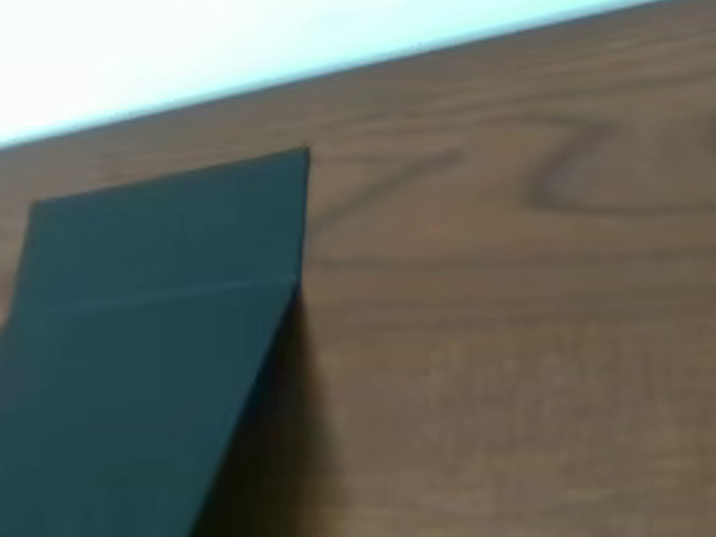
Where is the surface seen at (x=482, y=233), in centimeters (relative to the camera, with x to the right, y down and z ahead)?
(6.0, -1.7, 41.2)

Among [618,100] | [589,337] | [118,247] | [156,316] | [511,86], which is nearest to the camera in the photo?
[589,337]

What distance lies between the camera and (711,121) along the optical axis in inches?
14.96

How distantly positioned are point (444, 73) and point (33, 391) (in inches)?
10.72

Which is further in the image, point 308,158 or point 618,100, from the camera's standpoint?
point 308,158

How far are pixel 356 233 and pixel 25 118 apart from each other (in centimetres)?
28.6

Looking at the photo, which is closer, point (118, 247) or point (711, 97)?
point (711, 97)

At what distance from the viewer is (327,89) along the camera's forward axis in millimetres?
492

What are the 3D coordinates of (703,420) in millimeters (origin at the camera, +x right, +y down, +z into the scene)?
(139, 61, 336)

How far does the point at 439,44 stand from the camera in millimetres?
483

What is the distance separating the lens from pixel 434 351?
40.1cm

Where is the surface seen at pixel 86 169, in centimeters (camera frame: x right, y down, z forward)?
(-16.9, -6.2, 55.9)

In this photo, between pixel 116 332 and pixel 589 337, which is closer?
pixel 589 337

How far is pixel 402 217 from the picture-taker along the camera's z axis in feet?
1.43

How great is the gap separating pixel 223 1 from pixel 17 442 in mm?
255

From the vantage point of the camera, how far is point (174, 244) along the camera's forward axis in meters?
0.50

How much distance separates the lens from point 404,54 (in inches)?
19.28

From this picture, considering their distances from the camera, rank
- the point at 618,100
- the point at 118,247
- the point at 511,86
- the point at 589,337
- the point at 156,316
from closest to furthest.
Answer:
the point at 589,337
the point at 618,100
the point at 511,86
the point at 156,316
the point at 118,247

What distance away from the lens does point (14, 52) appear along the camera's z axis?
546 millimetres

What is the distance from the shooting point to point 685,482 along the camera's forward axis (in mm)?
330

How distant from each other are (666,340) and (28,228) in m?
0.40

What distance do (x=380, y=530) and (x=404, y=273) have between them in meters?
0.12

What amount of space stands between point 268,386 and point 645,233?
196 millimetres
